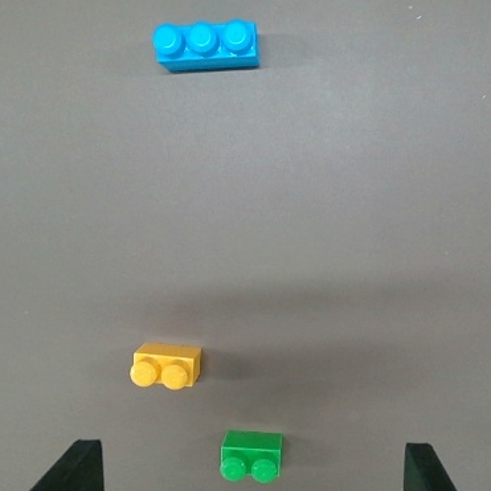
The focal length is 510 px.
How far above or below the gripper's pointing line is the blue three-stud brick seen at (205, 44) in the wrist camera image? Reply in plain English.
Move 9.1 in up.
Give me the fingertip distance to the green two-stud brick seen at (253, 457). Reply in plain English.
It measures 15.5 in.
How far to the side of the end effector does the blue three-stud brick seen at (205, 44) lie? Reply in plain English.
2.5 in to the left or so.
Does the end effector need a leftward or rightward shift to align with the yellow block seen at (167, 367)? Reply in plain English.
Confirmed: left.
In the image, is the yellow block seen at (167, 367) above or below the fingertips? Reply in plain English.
In the image, the yellow block seen at (167, 367) is above the fingertips.
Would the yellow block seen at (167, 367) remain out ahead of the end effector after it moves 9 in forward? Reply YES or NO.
YES
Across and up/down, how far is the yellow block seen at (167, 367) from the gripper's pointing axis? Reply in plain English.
You'd move 4.4 in to the left and 2.9 in down.
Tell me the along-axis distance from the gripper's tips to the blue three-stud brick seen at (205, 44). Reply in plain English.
That'd be 12.4 in.
